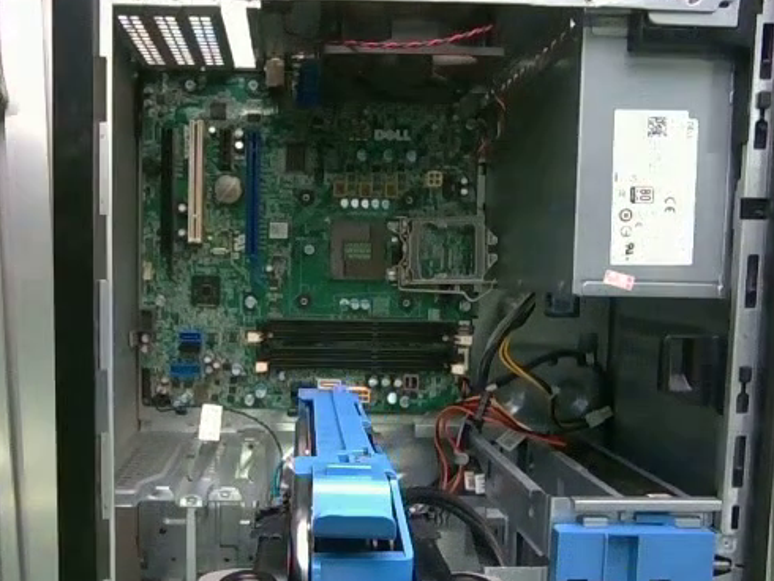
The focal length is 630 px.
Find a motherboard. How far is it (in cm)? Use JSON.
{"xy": [318, 256], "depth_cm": 45.8}
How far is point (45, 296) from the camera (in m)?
0.476
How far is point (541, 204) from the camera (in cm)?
36.1
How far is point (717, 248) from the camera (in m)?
0.316
